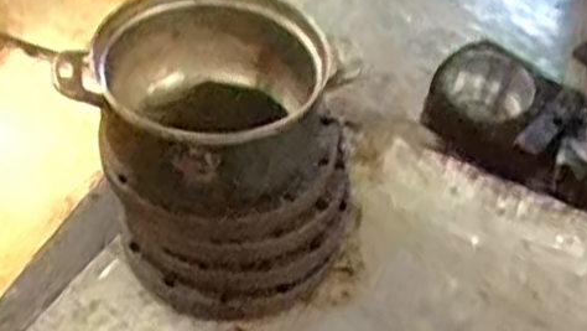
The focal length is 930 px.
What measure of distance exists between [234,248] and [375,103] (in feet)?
1.529

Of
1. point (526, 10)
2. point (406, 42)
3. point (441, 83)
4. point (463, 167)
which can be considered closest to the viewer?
point (463, 167)

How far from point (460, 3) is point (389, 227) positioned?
69.8 cm

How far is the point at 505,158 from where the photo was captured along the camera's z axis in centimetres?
134.2

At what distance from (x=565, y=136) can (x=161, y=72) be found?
23.14 inches

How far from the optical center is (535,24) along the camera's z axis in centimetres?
174.2

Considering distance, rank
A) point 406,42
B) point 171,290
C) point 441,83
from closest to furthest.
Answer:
point 171,290
point 441,83
point 406,42

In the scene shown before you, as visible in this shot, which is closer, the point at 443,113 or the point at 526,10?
the point at 443,113

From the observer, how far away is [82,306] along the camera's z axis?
107.9 centimetres

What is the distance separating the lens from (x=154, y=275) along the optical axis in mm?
1090

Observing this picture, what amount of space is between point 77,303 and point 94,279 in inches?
1.43

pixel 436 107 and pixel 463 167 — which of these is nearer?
pixel 463 167

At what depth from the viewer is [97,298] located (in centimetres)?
108.8

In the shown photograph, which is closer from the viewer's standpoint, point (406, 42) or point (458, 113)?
point (458, 113)

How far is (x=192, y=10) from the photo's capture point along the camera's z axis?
104.7 cm

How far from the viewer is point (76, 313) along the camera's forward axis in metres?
1.073

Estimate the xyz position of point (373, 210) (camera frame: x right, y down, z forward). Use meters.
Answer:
(0.106, 0.059, 1.229)

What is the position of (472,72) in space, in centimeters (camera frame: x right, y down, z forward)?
(28.0, -14.6, 144.7)

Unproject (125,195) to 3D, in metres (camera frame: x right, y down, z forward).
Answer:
(-0.181, 0.032, 1.015)

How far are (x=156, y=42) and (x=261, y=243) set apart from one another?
264mm

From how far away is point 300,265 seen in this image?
1.104 m

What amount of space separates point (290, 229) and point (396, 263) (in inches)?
6.77

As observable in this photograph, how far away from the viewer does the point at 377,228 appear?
1.212 m
